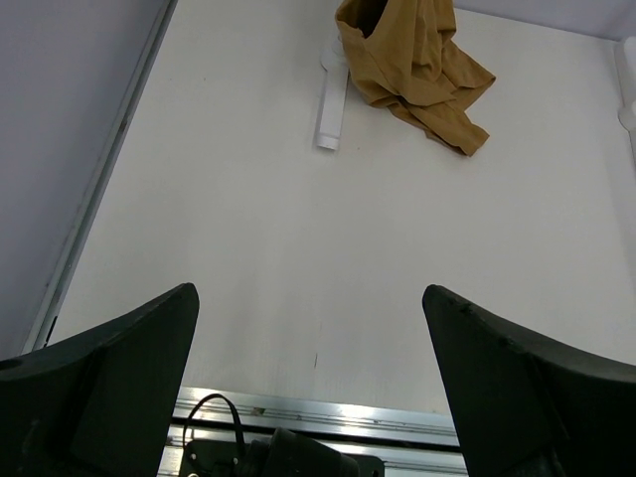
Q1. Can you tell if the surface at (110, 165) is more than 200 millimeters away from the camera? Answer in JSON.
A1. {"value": true}

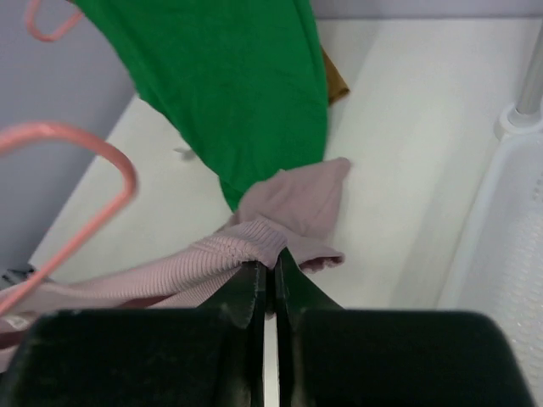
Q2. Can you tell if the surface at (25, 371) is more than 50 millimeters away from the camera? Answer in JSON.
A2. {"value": false}

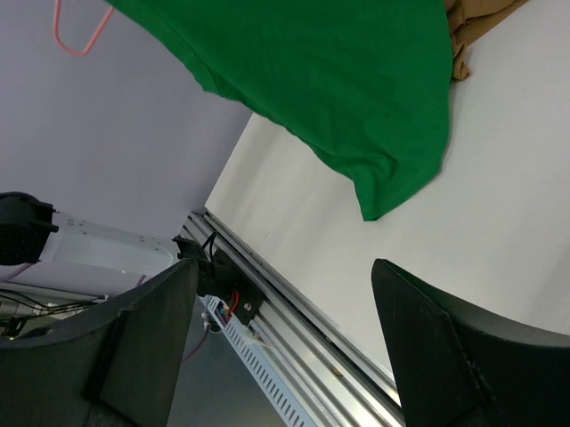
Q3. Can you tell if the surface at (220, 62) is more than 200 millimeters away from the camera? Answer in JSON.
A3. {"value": true}

